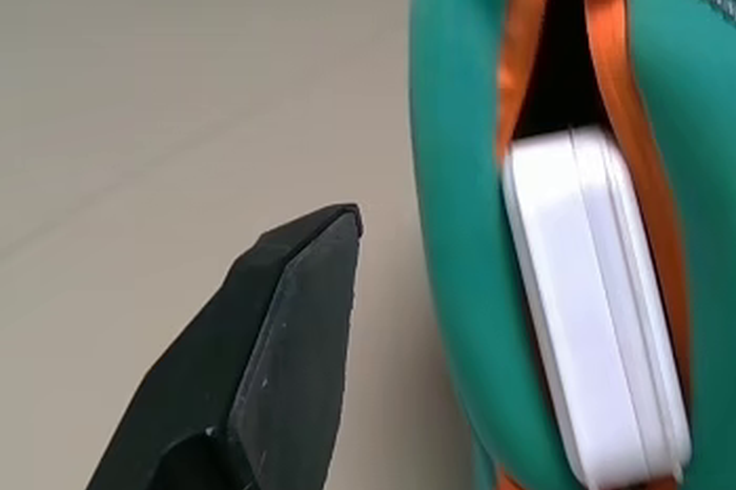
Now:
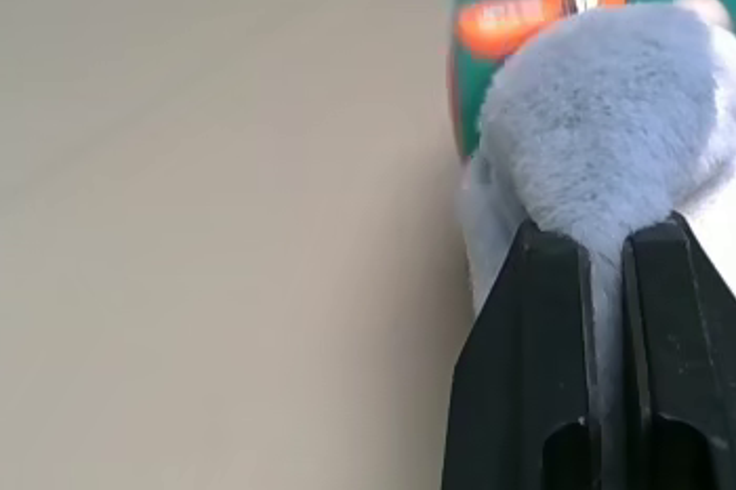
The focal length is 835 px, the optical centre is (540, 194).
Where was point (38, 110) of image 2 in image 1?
[3, 184]
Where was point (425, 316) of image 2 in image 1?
[406, 406]
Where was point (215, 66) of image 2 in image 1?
[195, 140]
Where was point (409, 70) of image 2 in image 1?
[397, 144]
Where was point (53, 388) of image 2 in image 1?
out of view
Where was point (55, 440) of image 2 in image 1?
out of view
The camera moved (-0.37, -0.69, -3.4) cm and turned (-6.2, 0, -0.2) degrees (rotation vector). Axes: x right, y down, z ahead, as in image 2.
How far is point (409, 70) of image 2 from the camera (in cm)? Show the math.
Match in image 1: (397, 144)
Lens distortion: small
With the camera's turn undone = (397, 144) rotated by (6.2, 0, 0.2) degrees = (396, 52)
Shift in y = 52 - 70 = -18 px
Pixels from centre = 52 - 194 = -142 px
Depth = (focal length × move down - pixels from centre × move ahead) / shift = (835 × (-0.69) - (-142) × (-3.4)) / (-18) = (-576.15 - 482.8) / (-18) = -1058.95 / (-18) = 58.8 cm
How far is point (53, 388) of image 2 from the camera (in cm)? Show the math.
Match in image 1: out of view, so can't triangulate
Depth by eye ≈ 37.1 cm
